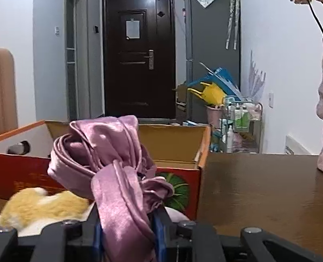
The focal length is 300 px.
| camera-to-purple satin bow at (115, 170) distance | 0.14 m. |
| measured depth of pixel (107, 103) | 4.95 m. |
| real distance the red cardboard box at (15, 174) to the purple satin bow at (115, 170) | 0.28 m. |
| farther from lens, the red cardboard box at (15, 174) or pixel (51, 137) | Pixel (51, 137). |
